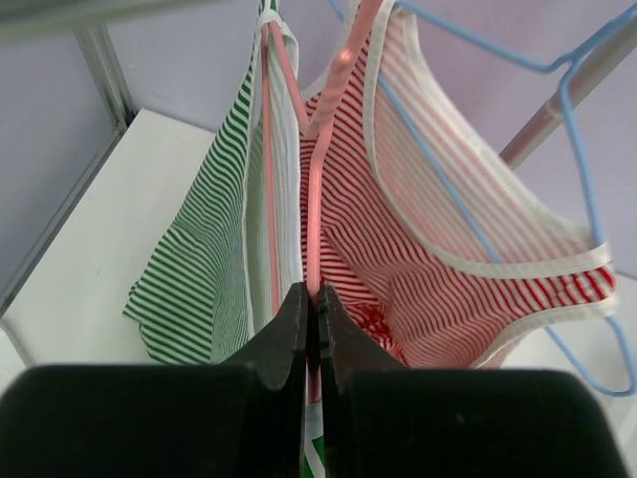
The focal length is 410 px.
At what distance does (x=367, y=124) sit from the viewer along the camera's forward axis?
1.251ft

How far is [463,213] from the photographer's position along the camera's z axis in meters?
0.33

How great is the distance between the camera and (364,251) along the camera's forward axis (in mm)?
463

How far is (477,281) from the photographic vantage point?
0.34 metres

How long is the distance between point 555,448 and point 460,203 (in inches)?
12.66

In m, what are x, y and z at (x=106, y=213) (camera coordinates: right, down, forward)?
(-0.311, -0.038, 0.599)

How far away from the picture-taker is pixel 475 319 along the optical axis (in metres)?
0.36

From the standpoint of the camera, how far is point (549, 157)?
536mm

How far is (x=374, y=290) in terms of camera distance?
0.50 m

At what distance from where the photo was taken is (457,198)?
0.33m

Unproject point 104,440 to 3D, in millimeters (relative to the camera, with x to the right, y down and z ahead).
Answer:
(-16, 15, 30)

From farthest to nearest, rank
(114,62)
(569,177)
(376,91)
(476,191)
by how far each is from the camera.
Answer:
(114,62)
(569,177)
(376,91)
(476,191)

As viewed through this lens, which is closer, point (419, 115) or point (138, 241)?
point (419, 115)

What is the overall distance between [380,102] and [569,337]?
524 millimetres

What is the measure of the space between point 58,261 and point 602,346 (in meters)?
0.83

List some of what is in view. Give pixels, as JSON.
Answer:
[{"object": "pink hanger", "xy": [320, 168]}]

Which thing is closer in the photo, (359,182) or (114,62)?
(359,182)

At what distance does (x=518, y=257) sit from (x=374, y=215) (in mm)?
158
